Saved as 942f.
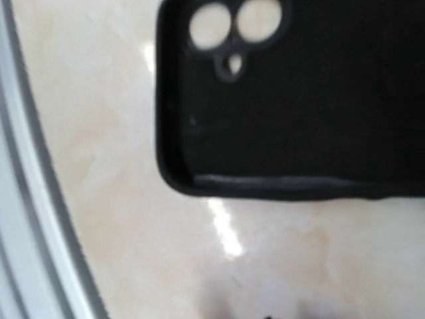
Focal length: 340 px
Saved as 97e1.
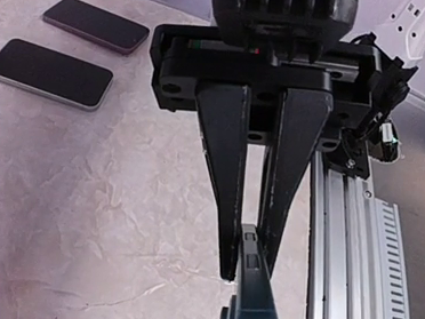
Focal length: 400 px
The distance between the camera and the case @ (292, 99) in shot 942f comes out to 4.1 in.
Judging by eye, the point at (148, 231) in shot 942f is 4.8 in from the camera.
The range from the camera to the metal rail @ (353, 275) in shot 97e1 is 16.2 in.
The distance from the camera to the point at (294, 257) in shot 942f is 4.1 in.
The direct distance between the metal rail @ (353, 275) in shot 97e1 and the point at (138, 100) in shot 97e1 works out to 12.5 in.
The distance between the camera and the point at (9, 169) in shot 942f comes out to 5.8 in.
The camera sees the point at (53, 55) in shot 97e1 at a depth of 18.1 in.
